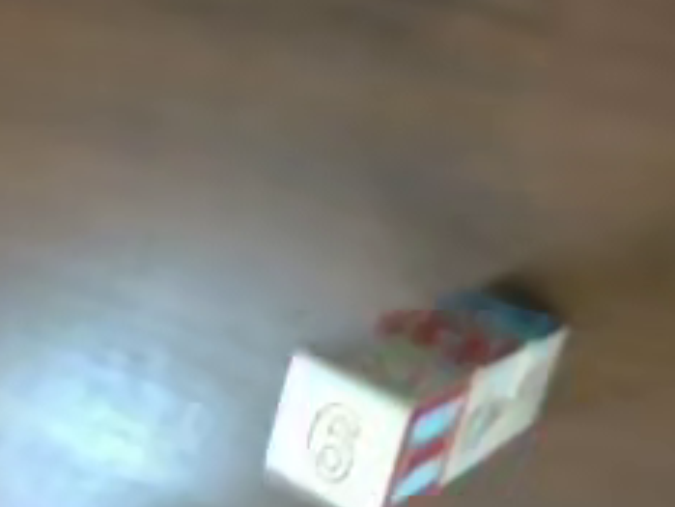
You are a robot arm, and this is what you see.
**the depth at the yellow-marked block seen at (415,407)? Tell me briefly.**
In this image, the depth of the yellow-marked block seen at (415,407) is roughly 0.190 metres.

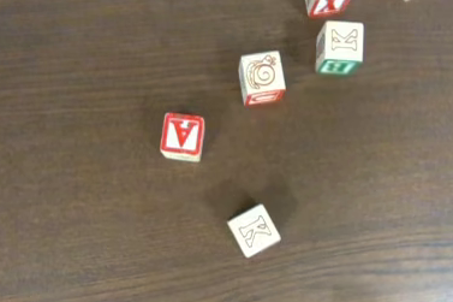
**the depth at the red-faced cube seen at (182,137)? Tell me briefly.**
In this image, the depth of the red-faced cube seen at (182,137) is roughly 0.295 metres.

